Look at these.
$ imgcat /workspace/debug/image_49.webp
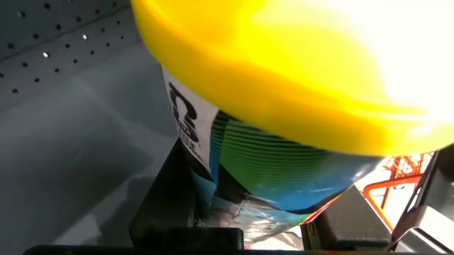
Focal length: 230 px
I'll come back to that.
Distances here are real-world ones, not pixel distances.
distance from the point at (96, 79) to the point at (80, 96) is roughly 3.2 centimeters
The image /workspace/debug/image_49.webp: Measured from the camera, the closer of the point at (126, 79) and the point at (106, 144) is the point at (106, 144).
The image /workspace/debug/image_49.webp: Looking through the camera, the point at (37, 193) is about 21.3 centimeters away.
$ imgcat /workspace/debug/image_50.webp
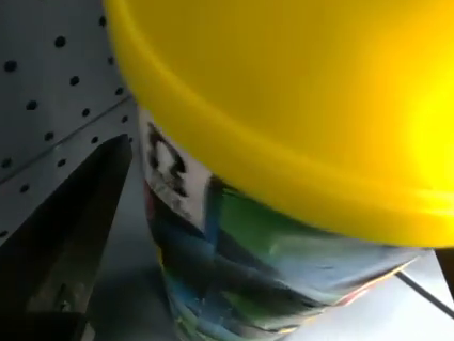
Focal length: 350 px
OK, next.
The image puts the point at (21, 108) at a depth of 16.9 centimeters.
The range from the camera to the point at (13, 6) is 13.9 centimeters.
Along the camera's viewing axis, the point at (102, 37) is 18.0 centimeters out.
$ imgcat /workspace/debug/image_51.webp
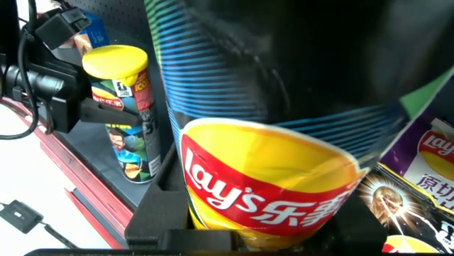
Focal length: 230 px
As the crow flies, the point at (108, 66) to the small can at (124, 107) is 5.1 centimeters.
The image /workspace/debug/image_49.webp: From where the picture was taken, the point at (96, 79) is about 29.4 centimeters away.
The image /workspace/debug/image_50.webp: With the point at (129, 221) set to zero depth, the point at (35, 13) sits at -7.9 centimeters.
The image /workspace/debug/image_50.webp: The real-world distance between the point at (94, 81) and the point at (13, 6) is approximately 5.7 centimeters.
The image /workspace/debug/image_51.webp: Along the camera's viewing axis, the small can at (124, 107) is 28.4 centimeters out.
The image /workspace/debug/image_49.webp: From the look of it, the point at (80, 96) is 27.7 centimeters from the camera.
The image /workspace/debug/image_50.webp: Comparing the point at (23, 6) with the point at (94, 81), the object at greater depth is the point at (94, 81).
